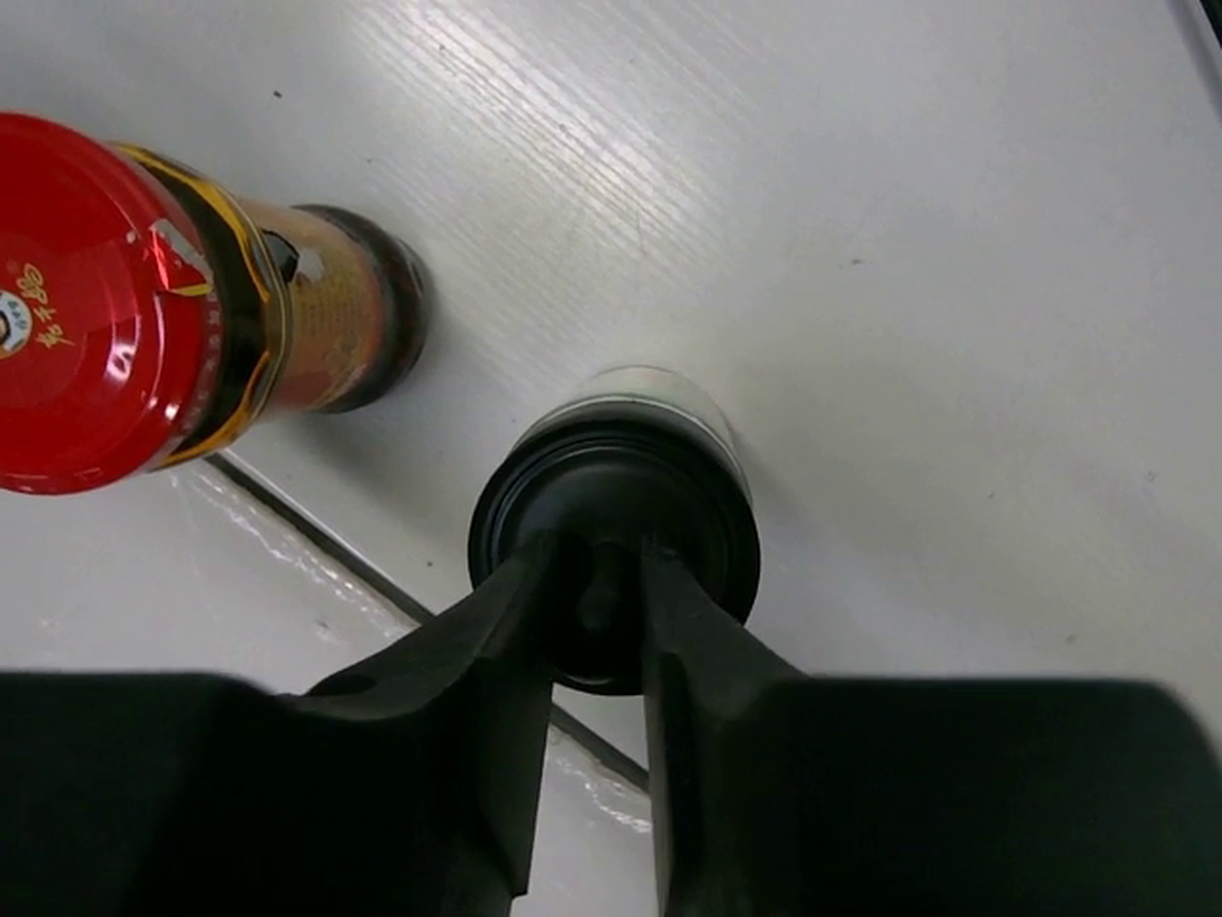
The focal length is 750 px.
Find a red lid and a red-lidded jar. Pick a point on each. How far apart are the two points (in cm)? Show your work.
Red lid: pixel (107, 300), depth ≈ 12.5 cm
Red-lidded jar: pixel (176, 310), depth ≈ 12.5 cm
Offset across the image ≈ 1.2 cm
Depth offset = 12.5 − 12.5 = 0.0 cm
Distance = √(offset across the image² + depth offset²) = √(1.2² + 0.0²) = 1.2 cm
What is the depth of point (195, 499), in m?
0.273
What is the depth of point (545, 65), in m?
0.238
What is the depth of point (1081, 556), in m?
0.256
